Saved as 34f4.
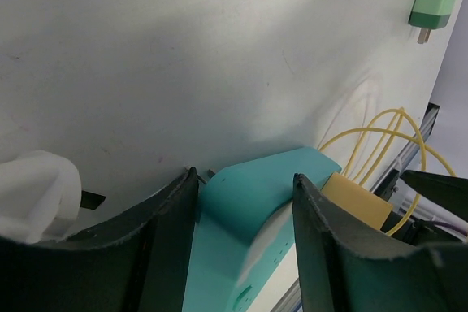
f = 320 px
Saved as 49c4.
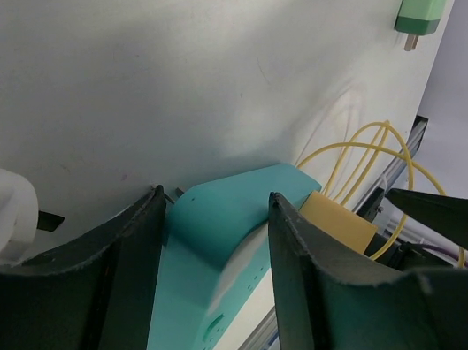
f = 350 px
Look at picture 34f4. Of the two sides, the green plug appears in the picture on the right.
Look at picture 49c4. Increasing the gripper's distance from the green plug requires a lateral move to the left.
